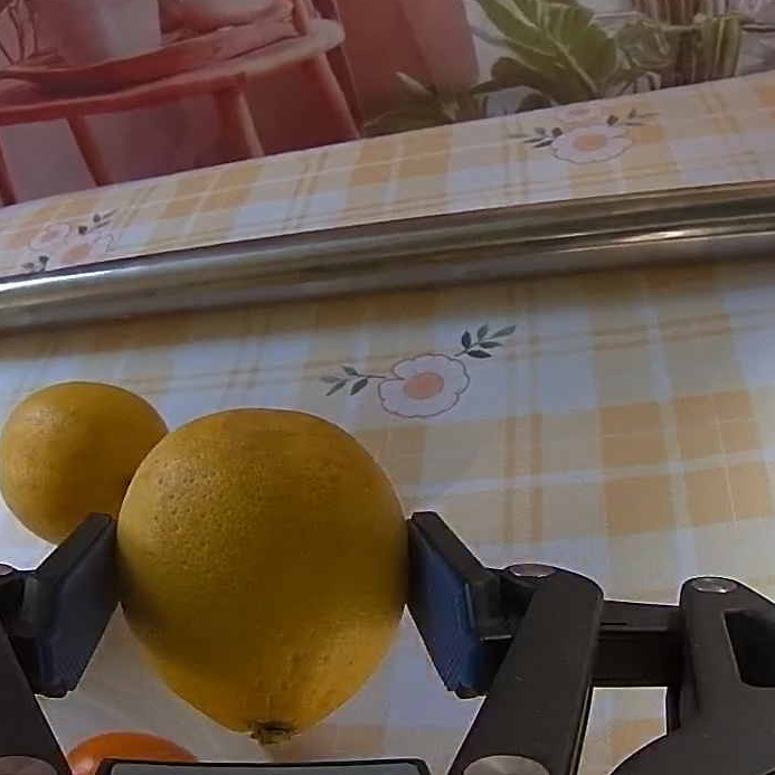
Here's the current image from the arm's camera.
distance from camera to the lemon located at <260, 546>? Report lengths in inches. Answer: 4.7 inches
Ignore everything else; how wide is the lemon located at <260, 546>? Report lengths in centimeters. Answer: 4.4 centimeters
